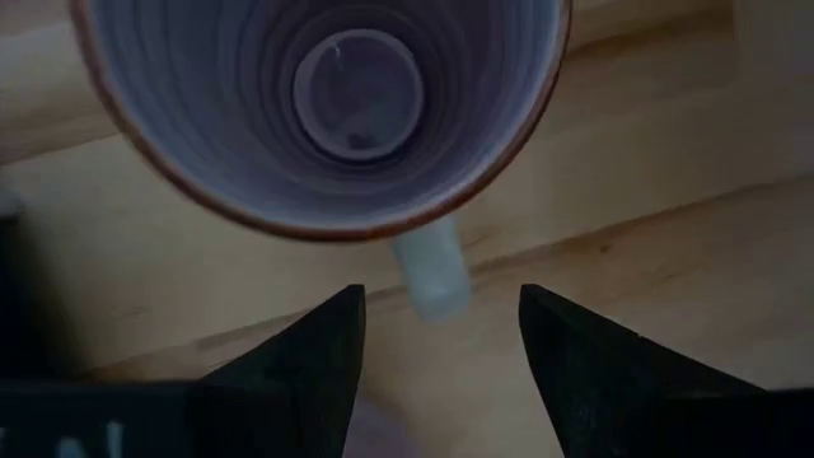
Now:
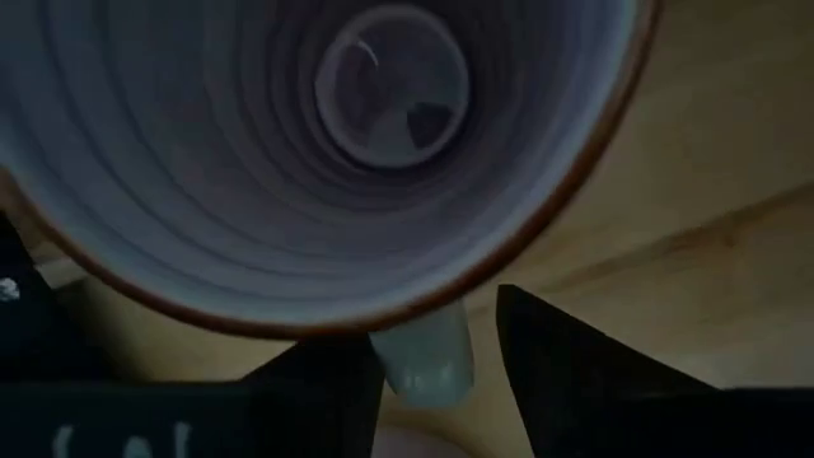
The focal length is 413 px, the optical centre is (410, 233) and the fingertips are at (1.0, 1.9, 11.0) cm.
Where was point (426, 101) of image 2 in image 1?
[385, 111]
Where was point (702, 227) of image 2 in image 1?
[585, 235]
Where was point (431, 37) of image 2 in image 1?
[396, 59]
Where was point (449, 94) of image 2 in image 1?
[405, 108]
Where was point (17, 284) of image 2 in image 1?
out of view
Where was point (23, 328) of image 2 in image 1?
out of view
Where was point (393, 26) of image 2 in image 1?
[362, 44]
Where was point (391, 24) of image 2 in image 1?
[360, 42]
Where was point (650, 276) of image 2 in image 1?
[543, 271]
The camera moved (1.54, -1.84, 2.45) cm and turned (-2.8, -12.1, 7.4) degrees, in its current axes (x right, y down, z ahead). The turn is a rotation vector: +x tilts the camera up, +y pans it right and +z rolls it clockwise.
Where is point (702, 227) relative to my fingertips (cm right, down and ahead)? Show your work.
Same point in image 1: (585, 235)
Lens distortion: small
With the camera's turn undone = (585, 235) rotated by (2.8, 12.1, -7.4) degrees = (697, 182)
Shift in y = 182 − 227 = -45 px
Pixels from centre = 182 − 233 = -51 px
Depth = (focal length × move down − pixels from centre × move ahead) ÷ shift = (413 × (-1.84) − (-51) × 2.45) ÷ (-45) = (-759.92 − (-124.95)) ÷ (-45) = -634.97 ÷ (-45) = 14.1 cm
Right of the camera = (x − centre x) × depth ÷ focal length = (702 − 410) × 14.1 ÷ 413 = 10.0 cm
Down from the camera = (y − centre y) × depth ÷ focal length = (227 − 233) × 14.1 ÷ 413 = -0.2 cm
Offset = (right, down, depth) − fingertips = (10.0, -0.2, 14.1) − (1.0, 1.9, 11.0) = (9.0, -2.1, 3.1) cm
Between the fingers? no
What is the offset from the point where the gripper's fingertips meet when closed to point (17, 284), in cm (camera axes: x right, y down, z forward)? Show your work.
Same point in image 1: out of view, so can't triangulate
Estimated depth ≈ 15.0 cm
Right of the camera ≈ -14.5 cm
Down from the camera ≈ 1.9 cm
Offset = (right, down, depth) − fingertips = (-14.5, 1.9, 15.0) − (1.0, 1.9, 11.0) = (-15.5, 0.0, 4.0) cm
Between the fingers? no
